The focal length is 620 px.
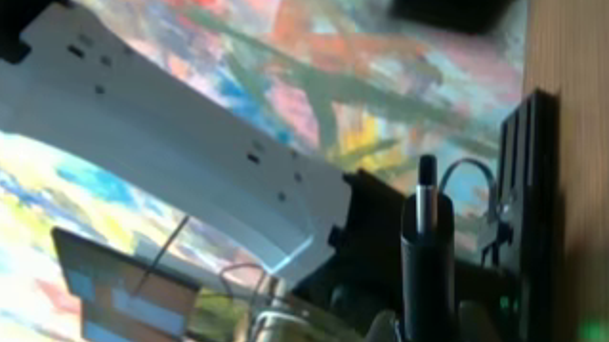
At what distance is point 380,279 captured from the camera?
0.372 m

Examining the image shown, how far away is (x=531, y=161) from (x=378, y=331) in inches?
16.59

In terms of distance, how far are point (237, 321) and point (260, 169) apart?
1813 millimetres

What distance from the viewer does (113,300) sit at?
6.275 feet

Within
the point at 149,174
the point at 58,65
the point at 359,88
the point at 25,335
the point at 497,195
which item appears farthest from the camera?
the point at 25,335

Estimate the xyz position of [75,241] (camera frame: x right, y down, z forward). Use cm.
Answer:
(-52.7, 16.3, 158.2)

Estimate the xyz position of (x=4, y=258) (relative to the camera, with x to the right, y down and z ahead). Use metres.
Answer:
(-1.060, 0.310, 2.466)

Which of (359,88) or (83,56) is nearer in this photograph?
(83,56)

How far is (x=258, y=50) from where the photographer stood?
44.49 inches

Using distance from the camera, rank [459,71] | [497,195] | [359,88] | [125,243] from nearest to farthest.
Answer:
[497,195] → [459,71] → [359,88] → [125,243]

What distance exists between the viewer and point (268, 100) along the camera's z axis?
1239 millimetres

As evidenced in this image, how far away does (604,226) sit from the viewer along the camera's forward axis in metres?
0.381

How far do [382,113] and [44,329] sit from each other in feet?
8.161

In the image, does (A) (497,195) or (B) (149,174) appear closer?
(B) (149,174)

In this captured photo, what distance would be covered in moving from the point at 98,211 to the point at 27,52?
1.683 metres

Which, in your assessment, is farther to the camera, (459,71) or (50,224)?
(50,224)

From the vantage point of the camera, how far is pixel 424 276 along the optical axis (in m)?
0.088

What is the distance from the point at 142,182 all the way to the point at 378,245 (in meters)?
0.136

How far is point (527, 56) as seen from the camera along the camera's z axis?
2.014 ft

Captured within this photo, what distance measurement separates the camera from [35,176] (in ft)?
6.042

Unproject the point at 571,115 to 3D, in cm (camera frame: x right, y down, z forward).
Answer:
(21.7, -4.4, 47.5)

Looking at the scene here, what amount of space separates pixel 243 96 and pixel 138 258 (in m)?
0.571

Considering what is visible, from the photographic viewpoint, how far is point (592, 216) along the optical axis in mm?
398
